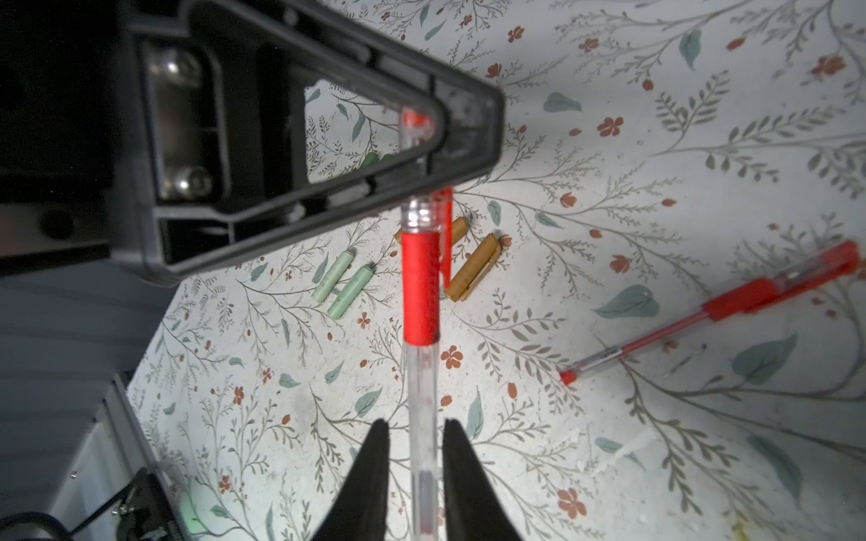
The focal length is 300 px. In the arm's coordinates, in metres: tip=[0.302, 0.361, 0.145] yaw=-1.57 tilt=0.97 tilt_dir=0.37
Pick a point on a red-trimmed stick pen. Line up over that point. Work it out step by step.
Red-trimmed stick pen: at (768, 291)
Where the gripper would land: (421, 438)
Error right in the picture: about 0.137 m
Error up in the picture: about 0.061 m
Picture right, in the arm's axes = (cos(yaw), sin(yaw)) = (cos(-1.57), sin(-1.57)) = (0.001, -1.000)
Picture up, in the arm's axes = (-sin(yaw), cos(yaw)) = (1.000, 0.001)
Move = error right * picture right + error up * picture up = 0.137 * (0.001, -1.000) + 0.061 * (1.000, 0.001) = (0.061, -0.137) m
Target = tip + move = (0.302, 0.361) + (0.061, -0.137) = (0.363, 0.224) m
Distance to move = sqrt(0.061^2 + (-0.137)^2) = 0.150 m
Lined up already (within 0.02 m)? 0.150 >= 0.02, so no
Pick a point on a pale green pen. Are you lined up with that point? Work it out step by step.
Pale green pen: at (335, 273)
Where the gripper would land: (421, 438)
Error right in the picture: about -0.158 m
Error up in the picture: about 0.124 m
Picture right, in the arm's axes = (cos(yaw), sin(yaw)) = (cos(-1.57), sin(-1.57)) = (0.001, -1.000)
Picture up, in the arm's axes = (-sin(yaw), cos(yaw)) = (1.000, 0.001)
Move = error right * picture right + error up * picture up = -0.158 * (0.001, -1.000) + 0.124 * (1.000, 0.001) = (0.124, 0.158) m
Target = tip + move = (0.302, 0.361) + (0.124, 0.158) = (0.426, 0.519) m
Distance to move = sqrt(0.124^2 + 0.158^2) = 0.201 m
Lined up (within 0.02 m)? 0.201 >= 0.02, so no
